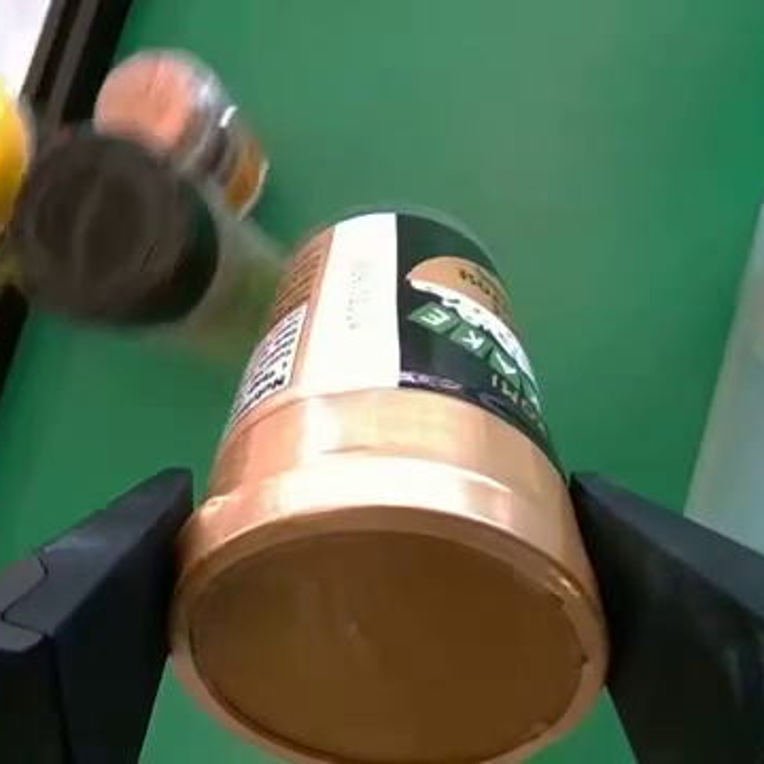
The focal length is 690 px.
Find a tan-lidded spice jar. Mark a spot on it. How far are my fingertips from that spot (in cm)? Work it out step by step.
Where the fingertips would meet: pixel (379, 509), depth ~ 11.0 cm
Tan-lidded spice jar: pixel (372, 425), depth ~ 9.1 cm
Forward = object depth - fingertip depth = 9.1 - 11.0 = -1.9 cm
Right of the fingertips ~ -0.3 cm
Down from the fingertips ~ -1.4 cm
Distance = sqrt(forward**2 + right**2 + down**2) = sqrt((-1.9)**2 + (-0.3)**2 + (-1.4)**2) = 2.4 cm
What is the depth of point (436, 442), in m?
0.09
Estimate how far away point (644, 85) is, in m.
0.23
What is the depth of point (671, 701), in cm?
7.6
